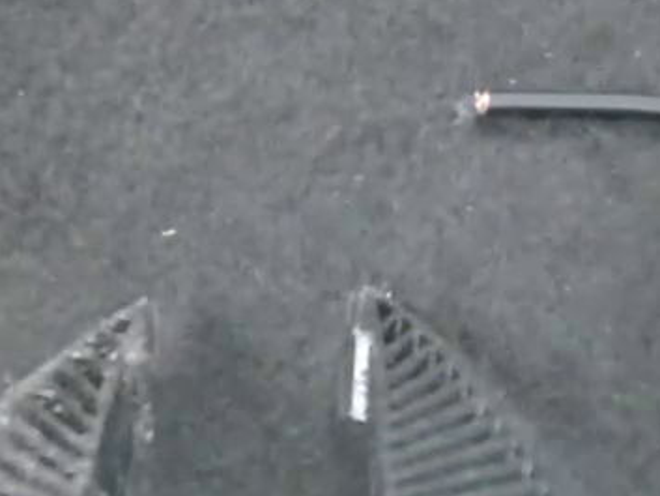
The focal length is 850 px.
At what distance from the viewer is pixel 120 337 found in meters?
0.115

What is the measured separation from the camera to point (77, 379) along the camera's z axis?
10.6 centimetres

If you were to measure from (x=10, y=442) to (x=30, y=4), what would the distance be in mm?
70

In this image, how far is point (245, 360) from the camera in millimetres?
134

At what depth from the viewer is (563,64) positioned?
0.467 feet

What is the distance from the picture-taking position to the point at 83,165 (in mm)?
129

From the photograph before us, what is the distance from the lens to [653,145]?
0.476ft

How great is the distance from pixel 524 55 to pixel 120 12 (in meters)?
0.065

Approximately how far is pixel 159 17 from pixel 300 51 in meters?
0.023

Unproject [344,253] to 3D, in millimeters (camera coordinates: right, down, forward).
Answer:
(2, 1, 136)

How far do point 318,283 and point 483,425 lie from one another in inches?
1.56

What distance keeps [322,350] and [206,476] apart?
27 mm

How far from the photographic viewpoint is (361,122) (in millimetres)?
137

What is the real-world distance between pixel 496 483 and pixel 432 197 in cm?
5.4

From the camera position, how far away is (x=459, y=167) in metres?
0.139

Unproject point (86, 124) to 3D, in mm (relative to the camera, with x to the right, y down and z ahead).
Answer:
(-38, -19, 129)

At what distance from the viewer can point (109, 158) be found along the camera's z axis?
0.130 metres

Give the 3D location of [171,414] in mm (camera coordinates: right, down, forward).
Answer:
(-25, 26, 132)
